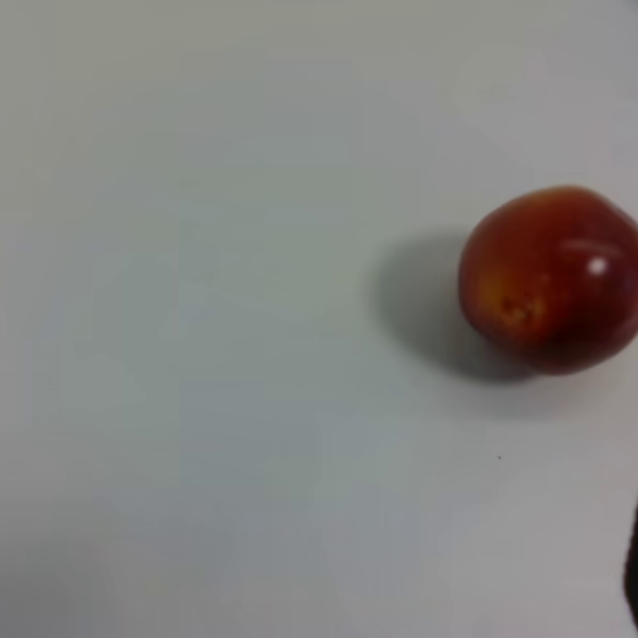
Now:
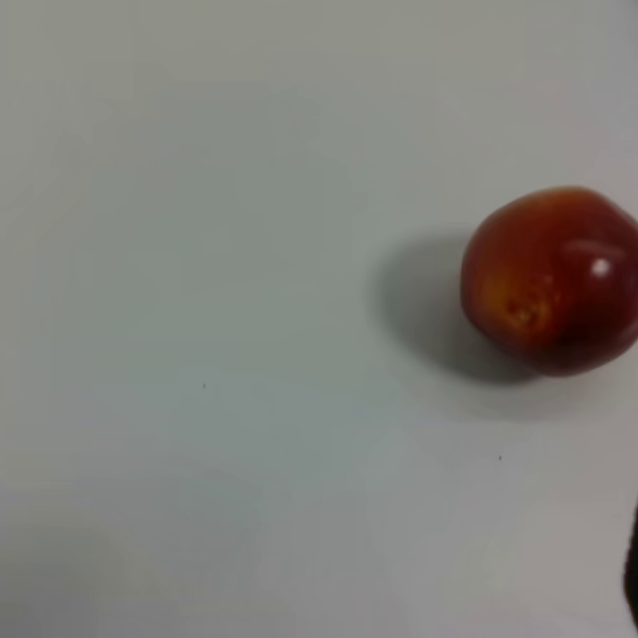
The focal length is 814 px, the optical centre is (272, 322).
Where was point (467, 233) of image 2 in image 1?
[465, 233]
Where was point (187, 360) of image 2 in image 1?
[186, 361]
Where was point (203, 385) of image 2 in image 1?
[202, 386]
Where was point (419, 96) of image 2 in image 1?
[416, 97]
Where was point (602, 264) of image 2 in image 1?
[598, 262]
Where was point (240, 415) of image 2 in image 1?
[238, 415]
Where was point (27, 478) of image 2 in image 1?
[26, 480]
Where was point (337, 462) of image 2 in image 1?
[335, 462]
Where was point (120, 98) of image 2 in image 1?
[118, 102]
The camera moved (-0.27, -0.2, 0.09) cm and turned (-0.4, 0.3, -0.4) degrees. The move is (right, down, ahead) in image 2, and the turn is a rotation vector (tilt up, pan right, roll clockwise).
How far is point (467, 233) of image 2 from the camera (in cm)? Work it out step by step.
Match in image 1: (465, 233)
Lens distortion: small
With the camera's turn undone = (465, 233) rotated by (0.4, -0.3, 0.4) degrees = (461, 229)
Parallax in x = 461 - 467 = -6 px, too small to triangulate
Estimated depth ≈ 39.4 cm
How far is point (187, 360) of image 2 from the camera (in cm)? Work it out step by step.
Match in image 1: (186, 361)
Lens distortion: small
With the camera's turn undone = (186, 361) rotated by (0.4, -0.3, 0.4) degrees = (181, 355)
Parallax in x = 181 - 187 = -6 px, too small to triangulate
Estimated depth ≈ 36.3 cm
